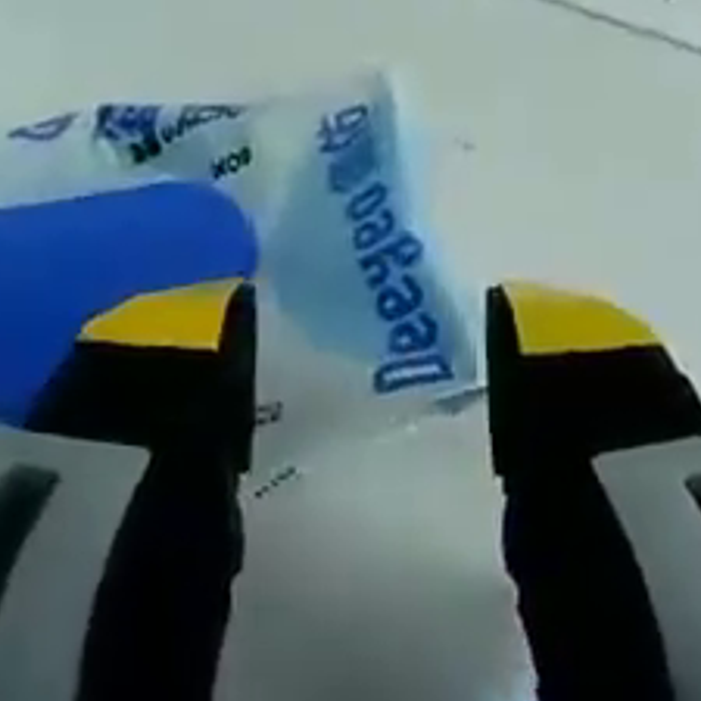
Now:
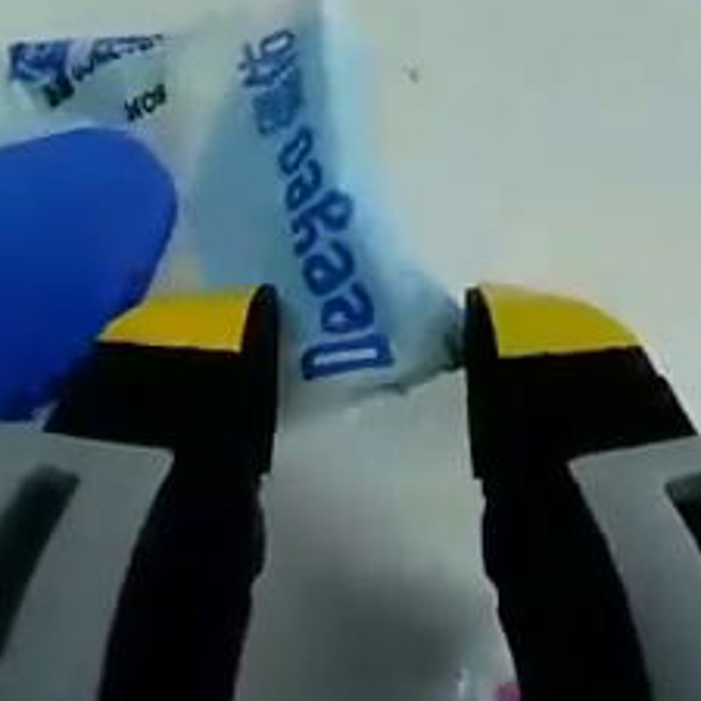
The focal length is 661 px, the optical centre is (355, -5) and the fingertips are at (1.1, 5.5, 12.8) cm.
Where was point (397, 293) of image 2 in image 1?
[458, 319]
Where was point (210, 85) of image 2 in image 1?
[290, 150]
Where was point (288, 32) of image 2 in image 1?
[361, 107]
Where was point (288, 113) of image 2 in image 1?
[361, 174]
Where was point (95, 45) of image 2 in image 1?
[183, 111]
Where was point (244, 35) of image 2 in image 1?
[321, 108]
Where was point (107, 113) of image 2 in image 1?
[193, 170]
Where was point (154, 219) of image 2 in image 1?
[236, 261]
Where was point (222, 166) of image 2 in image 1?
[301, 218]
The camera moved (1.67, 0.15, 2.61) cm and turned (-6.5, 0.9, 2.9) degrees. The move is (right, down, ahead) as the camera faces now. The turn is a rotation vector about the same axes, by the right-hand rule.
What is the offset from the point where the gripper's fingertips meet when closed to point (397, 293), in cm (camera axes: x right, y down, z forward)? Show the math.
Match in image 1: (458, 319)
Lens distortion: too large to triangulate
Depth ≈ 10.8 cm
Right of the camera ≈ 0.7 cm
Down from the camera ≈ 5.3 cm
Offset = (right, down, depth) − fingertips = (0.7, 5.3, 10.8) − (1.1, 5.5, 12.8) = (-0.4, -0.2, -2.0) cm
Would the fingertips close on that exact spot? yes
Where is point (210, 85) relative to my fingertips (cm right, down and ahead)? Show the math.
Match in image 1: (290, 150)
Lens distortion: small
Corrected for the turn = (290, 150) rotated by (6.5, -0.9, -2.9) degrees = (287, 76)
Disparity in x = 287 − 210 = 77 px
Pixels from centre = 287 − 355 = -68 px
Depth = (focal length × move right − pixels from centre × move ahead) ÷ disparity = (661 × 1.67 − (-68) × 2.61) ÷ 77 = (1103.87 − (-177.48)) ÷ 77 = 1281.35 ÷ 77 = 16.6 cm
Right of the camera = (x − centre x) × depth ÷ focal length = (210 − 355) × 16.6 ÷ 661 = -3.6 cm
Down from the camera = (y − centre y) × depth ÷ focal length = (85 − (-5)) × 16.6 ÷ 661 = 2.3 cm
Offset = (right, down, depth) − fingertips = (-3.6, 2.3, 16.6) − (1.1, 5.5, 12.8) = (-4.7, -3.2, 3.8) cm
Would the fingertips close on that exact spot? no
